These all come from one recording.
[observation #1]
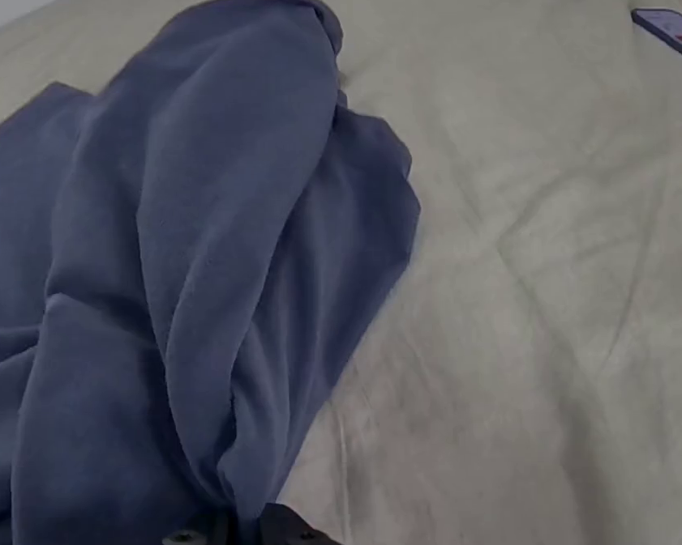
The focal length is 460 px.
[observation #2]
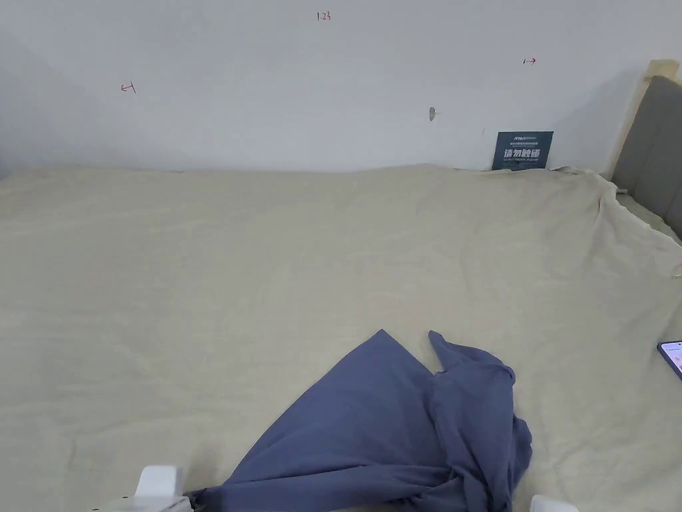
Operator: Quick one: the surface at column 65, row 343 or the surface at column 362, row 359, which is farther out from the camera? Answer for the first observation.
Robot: For the surface at column 362, row 359 versus the surface at column 65, row 343, the deeper object is the surface at column 362, row 359.
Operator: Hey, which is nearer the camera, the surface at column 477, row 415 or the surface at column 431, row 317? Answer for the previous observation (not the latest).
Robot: Measured from the camera, the closer of the surface at column 477, row 415 and the surface at column 431, row 317 is the surface at column 477, row 415.
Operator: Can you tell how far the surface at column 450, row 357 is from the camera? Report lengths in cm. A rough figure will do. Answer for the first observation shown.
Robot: Looking through the camera, the surface at column 450, row 357 is about 15 cm away.
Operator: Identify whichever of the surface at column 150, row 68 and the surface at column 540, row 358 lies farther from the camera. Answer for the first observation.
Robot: Between the surface at column 150, row 68 and the surface at column 540, row 358, the object deeper in the scene is the surface at column 150, row 68.
